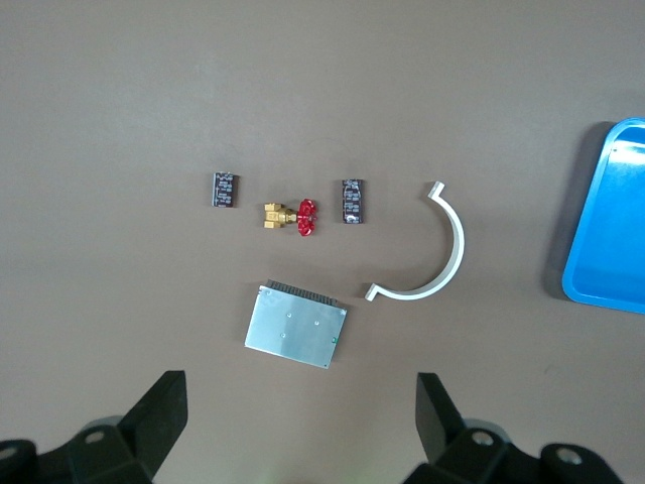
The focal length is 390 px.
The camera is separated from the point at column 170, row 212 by 0.577 m.
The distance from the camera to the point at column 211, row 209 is 0.576 m.
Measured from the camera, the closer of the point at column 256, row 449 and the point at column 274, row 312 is the point at column 274, row 312.
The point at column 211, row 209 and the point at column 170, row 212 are 0.061 m apart.
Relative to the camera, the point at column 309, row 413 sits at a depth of 0.639 m.
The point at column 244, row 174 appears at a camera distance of 0.566 m.
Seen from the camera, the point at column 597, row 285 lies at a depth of 0.590 m.
